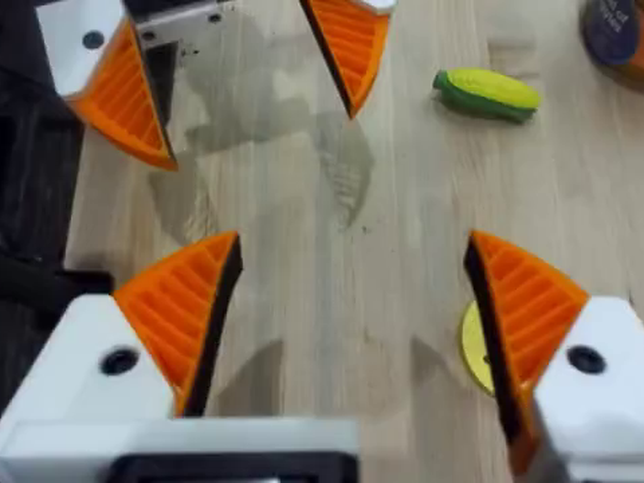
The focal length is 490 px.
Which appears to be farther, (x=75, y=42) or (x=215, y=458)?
(x=75, y=42)

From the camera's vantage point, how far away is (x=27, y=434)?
0.336 feet

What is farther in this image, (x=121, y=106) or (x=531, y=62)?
(x=531, y=62)

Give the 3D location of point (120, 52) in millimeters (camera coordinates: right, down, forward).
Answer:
(-102, -95, 250)

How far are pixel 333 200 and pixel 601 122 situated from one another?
0.254 metres

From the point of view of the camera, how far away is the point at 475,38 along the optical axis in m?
0.461

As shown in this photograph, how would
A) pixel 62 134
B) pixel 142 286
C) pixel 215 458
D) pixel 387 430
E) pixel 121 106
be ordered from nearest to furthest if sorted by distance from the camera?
pixel 215 458
pixel 142 286
pixel 121 106
pixel 387 430
pixel 62 134

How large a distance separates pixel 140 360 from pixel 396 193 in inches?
12.46

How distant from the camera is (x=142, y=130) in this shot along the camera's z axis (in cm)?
24.0

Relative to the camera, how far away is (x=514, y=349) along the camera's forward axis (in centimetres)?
12.9

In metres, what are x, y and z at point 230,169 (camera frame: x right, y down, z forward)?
(-0.078, -0.061, 0.420)

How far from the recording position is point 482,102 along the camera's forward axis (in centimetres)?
41.2

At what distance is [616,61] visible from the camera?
42.2 cm

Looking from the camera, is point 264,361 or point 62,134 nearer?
point 264,361

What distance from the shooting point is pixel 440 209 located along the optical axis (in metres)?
0.406

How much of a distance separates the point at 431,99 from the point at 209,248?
0.332 m

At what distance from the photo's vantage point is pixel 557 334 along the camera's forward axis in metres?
0.132

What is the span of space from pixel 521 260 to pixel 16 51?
5.221ft

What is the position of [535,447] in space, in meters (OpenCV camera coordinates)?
(0.047, 0.046, 0.108)

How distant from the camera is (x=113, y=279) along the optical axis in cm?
38.8

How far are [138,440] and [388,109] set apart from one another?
15.17 inches

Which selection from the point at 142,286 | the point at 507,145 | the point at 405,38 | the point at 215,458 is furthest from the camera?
the point at 405,38

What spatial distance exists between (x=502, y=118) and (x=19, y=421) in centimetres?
42.3
